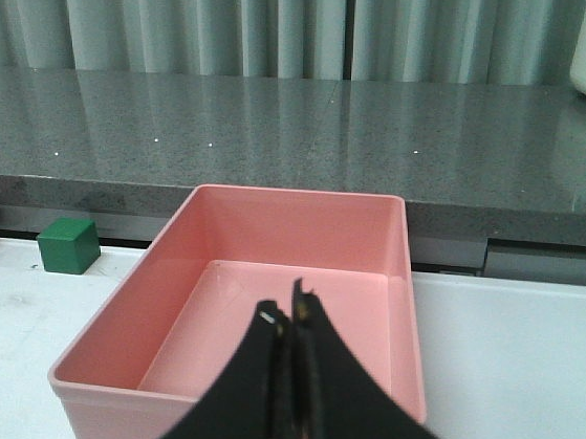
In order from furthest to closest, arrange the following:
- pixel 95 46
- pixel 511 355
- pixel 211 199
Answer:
pixel 95 46, pixel 211 199, pixel 511 355

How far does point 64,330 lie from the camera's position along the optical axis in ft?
1.75

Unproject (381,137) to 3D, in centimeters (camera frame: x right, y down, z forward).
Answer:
(13.5, -12.6, 79.2)

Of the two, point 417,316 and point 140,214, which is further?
point 140,214

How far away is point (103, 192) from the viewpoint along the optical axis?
63.9cm

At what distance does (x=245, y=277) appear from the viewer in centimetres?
60.6

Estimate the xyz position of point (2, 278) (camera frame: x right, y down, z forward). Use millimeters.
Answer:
(-346, 70, 615)

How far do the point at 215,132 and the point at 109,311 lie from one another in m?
0.46

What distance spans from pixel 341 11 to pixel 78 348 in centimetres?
95.1

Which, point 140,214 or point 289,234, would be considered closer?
point 289,234

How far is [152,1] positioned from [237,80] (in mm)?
271

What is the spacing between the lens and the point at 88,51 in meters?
1.23

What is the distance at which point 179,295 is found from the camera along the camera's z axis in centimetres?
54.2

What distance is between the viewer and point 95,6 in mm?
1199

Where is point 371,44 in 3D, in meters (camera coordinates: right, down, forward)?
(0.173, -0.386, 1.131)

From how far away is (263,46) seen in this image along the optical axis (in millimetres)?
1185

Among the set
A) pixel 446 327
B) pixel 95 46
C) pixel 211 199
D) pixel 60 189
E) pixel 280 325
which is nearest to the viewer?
pixel 280 325

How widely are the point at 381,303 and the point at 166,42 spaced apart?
0.92 metres

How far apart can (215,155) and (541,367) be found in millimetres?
464

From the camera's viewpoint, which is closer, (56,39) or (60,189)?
(60,189)

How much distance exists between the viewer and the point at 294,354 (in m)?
0.10

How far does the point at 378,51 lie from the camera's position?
1.15m

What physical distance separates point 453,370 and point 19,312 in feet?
1.47
